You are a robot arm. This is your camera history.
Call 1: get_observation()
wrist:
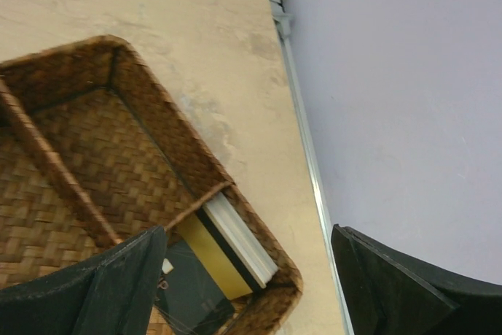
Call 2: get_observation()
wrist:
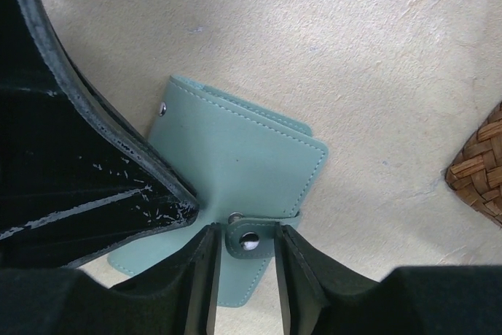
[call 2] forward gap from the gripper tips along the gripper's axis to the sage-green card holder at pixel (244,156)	1.1 in
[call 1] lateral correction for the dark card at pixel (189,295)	left
